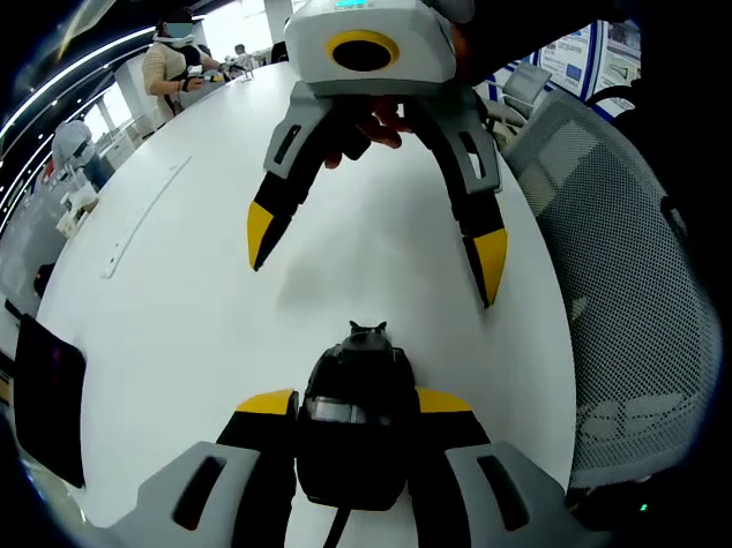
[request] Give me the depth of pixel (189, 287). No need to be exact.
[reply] 20 centimeters
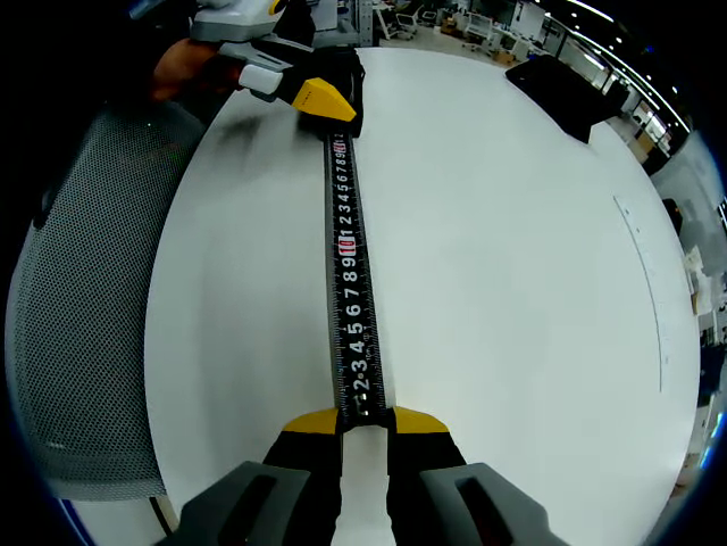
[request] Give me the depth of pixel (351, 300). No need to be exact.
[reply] 12 centimeters
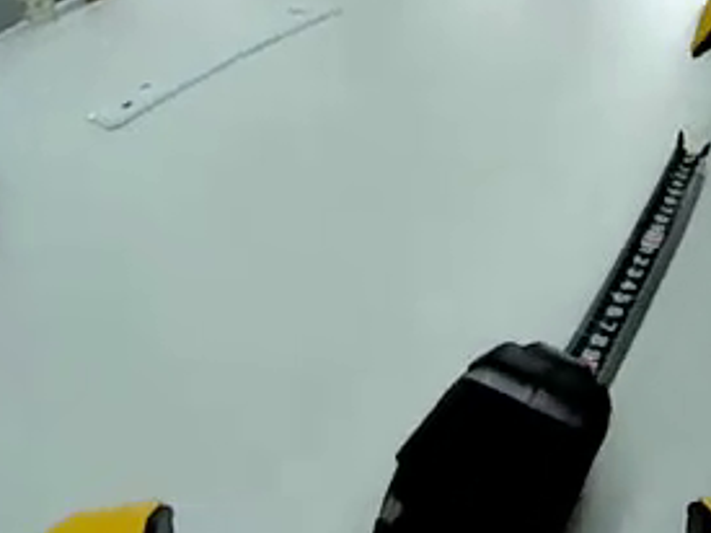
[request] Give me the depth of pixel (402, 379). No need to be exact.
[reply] 24 centimeters
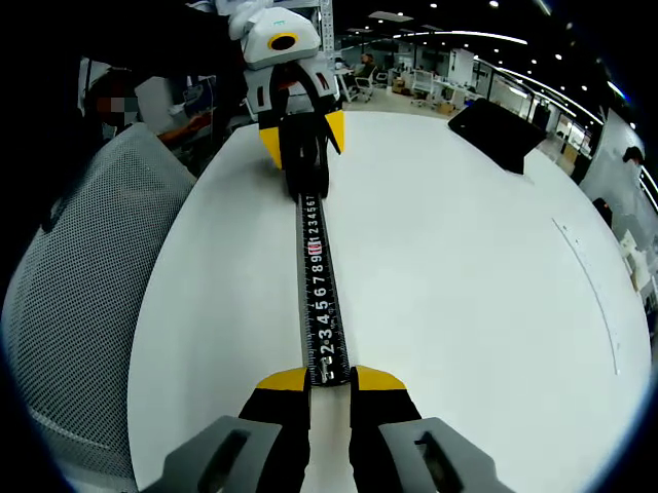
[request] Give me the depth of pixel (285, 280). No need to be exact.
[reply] 17 centimeters
